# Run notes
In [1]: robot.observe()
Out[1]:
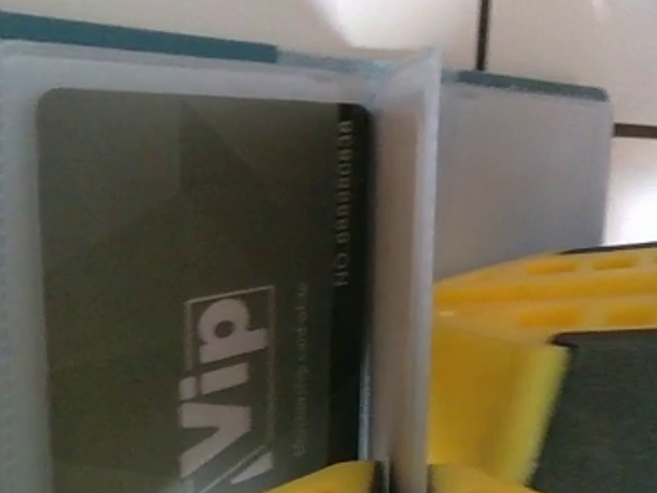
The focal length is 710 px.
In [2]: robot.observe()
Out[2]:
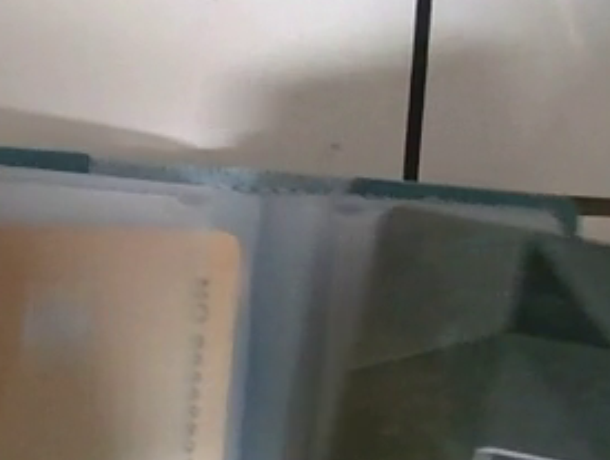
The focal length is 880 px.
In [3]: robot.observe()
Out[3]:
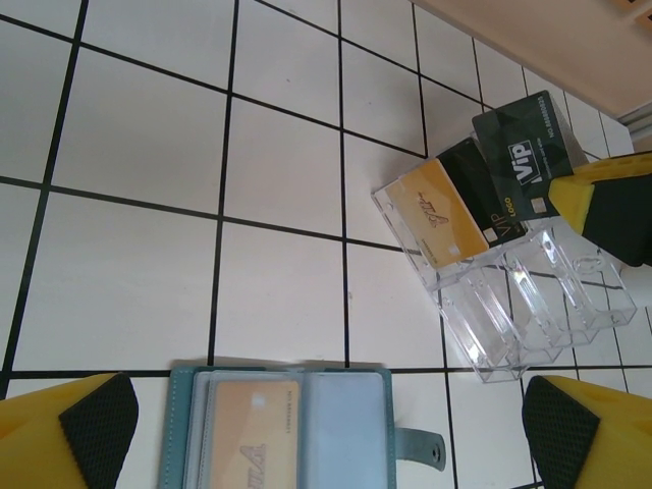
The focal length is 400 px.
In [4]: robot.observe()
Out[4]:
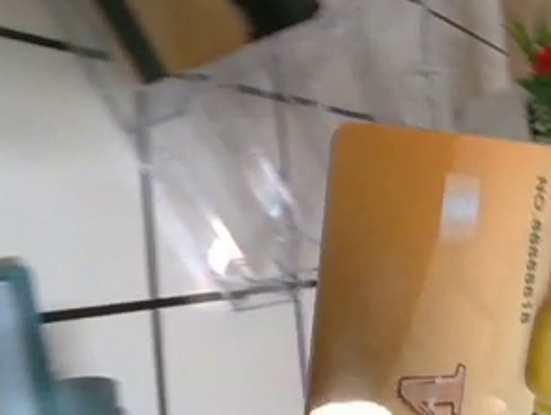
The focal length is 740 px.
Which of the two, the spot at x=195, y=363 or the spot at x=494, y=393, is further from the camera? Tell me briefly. I'd go with the spot at x=195, y=363.
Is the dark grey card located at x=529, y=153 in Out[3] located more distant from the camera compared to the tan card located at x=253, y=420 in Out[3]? yes
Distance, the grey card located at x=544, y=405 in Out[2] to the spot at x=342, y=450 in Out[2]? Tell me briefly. Roughly 25 mm.
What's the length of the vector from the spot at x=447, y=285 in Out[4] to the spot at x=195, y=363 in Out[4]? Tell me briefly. Roughly 222 mm in a straight line.
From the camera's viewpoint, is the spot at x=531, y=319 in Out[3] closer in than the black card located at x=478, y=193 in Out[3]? no
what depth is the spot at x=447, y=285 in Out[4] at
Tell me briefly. Maybe 110 mm.
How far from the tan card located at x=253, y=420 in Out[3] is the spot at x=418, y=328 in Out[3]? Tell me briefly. Just about 158 mm.
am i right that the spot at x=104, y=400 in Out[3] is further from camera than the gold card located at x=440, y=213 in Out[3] no
